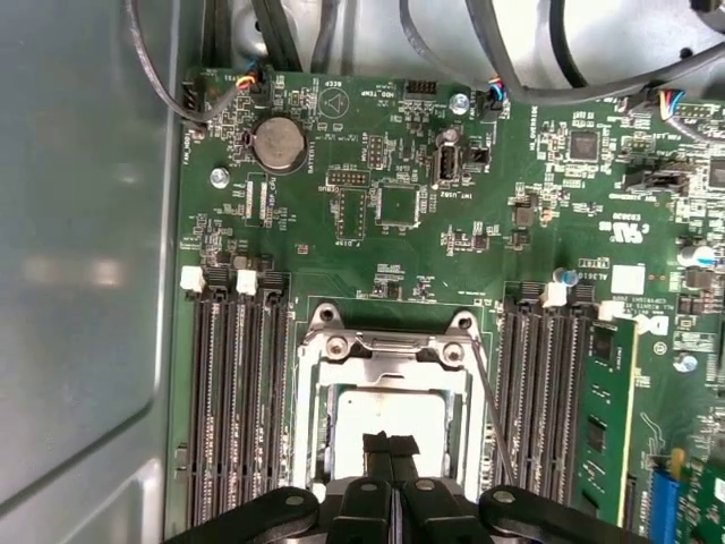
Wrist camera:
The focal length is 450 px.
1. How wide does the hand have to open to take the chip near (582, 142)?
1.2 cm
